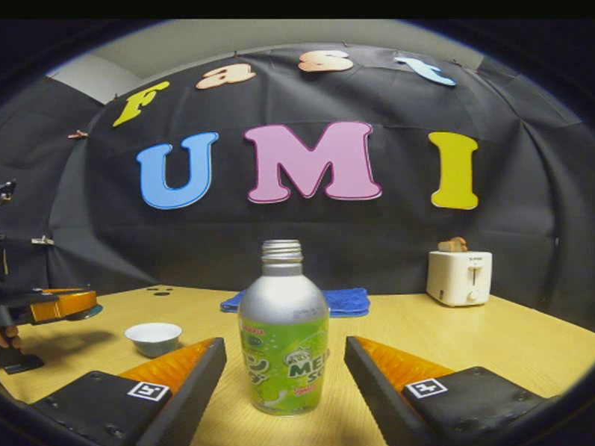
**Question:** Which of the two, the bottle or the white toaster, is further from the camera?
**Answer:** The white toaster.

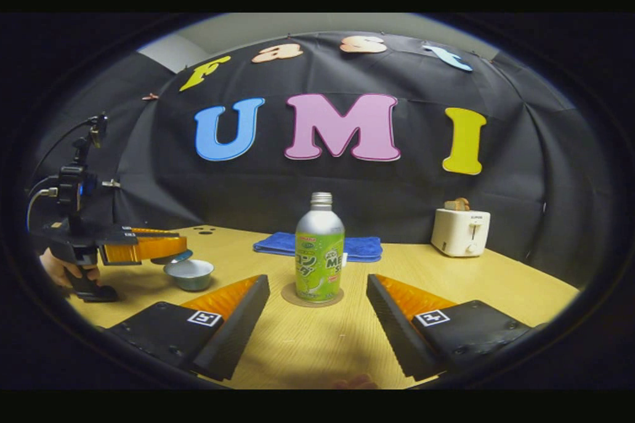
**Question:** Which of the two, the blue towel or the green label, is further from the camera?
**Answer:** The blue towel.

